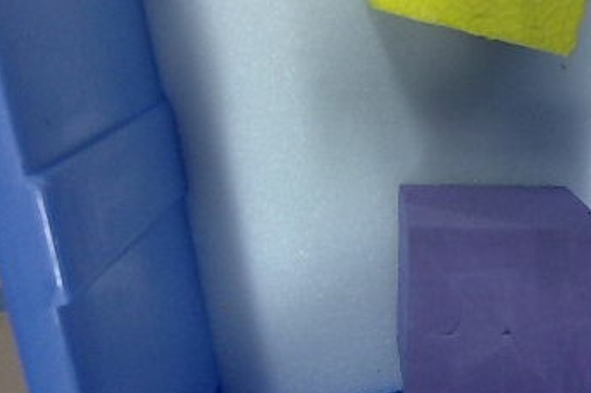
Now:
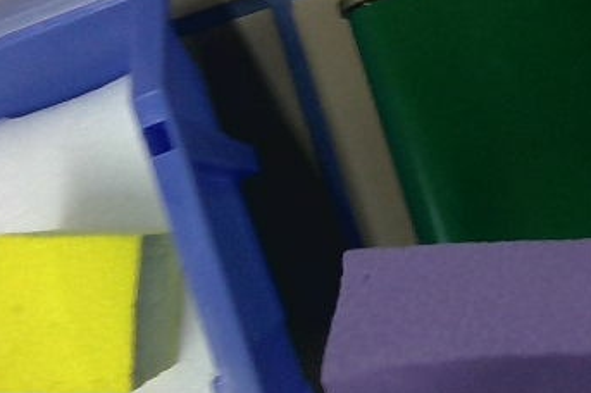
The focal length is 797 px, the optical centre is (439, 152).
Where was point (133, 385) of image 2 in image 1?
[573, 45]
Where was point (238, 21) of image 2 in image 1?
out of view
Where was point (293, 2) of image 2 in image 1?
out of view
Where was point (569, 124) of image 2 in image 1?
out of view
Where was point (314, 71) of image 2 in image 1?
out of view
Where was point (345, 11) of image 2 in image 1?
out of view
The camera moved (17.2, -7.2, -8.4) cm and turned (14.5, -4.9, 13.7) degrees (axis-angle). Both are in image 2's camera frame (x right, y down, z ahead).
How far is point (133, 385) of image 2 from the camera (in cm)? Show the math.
Same point in image 1: (573, 45)
Lens distortion: small
Corrected for the turn = (573, 45) rotated by (-14.5, 4.9, -13.7) degrees = (637, 209)
Parallax in x = 637 - 133 = 504 px
Pixels from centre = 637 - 439 = 198 px
Depth = (focal length · move right - pixels from centre · move ahead) / parallax = (797 · 17.2 - 198 · (-8.4)) / 504 = (13708.4 - (-1663.2)) / 504 = 15371.6 / 504 = 30.5 cm
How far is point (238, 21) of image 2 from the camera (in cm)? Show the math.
Same point in image 1: out of view, so can't triangulate
Depth ≈ 41.0 cm
